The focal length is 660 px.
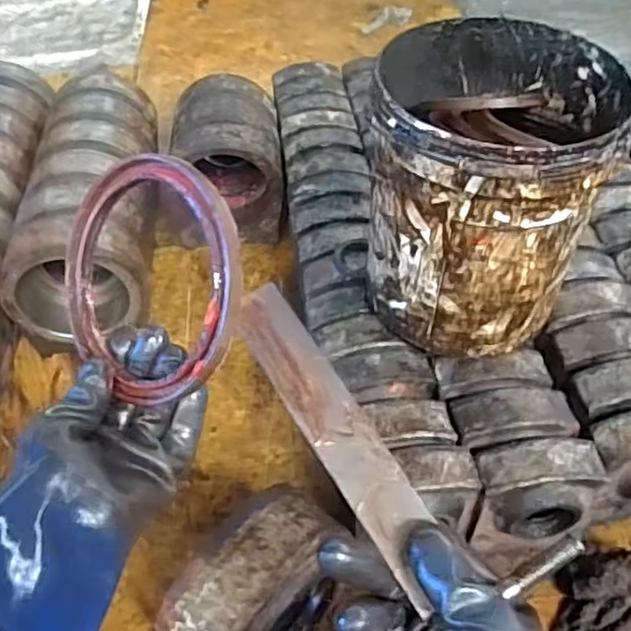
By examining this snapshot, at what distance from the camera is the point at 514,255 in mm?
751

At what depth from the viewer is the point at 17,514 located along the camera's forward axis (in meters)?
0.35

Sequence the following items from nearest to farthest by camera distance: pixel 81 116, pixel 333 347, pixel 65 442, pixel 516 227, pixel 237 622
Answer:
pixel 65 442, pixel 237 622, pixel 516 227, pixel 333 347, pixel 81 116

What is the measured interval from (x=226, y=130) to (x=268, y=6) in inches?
43.26

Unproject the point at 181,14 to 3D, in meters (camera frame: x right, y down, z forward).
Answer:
(-0.415, -0.930, 2.034)

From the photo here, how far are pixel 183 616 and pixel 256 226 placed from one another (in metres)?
0.83

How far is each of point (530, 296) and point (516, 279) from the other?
0.06m

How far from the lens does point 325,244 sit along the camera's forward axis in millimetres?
1091

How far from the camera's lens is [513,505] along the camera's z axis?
0.80 m

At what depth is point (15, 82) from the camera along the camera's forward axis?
137.0 centimetres

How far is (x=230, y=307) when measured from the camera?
37.9 centimetres

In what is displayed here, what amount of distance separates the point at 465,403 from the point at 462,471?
0.11 meters

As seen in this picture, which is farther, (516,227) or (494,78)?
(494,78)

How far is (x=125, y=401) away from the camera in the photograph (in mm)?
438

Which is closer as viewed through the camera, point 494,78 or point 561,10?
point 494,78

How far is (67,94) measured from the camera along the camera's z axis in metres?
1.31

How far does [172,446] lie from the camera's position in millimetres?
442

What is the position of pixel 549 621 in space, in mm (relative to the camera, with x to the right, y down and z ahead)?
(303, 396, 853)

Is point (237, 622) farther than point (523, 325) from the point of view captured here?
No

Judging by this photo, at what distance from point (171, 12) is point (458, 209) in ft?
5.49

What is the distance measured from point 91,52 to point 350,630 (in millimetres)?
1946

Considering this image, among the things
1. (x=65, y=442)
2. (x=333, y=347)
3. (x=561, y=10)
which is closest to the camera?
(x=65, y=442)

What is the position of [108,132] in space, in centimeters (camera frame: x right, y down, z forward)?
(-38.5, -34.1, 122.5)
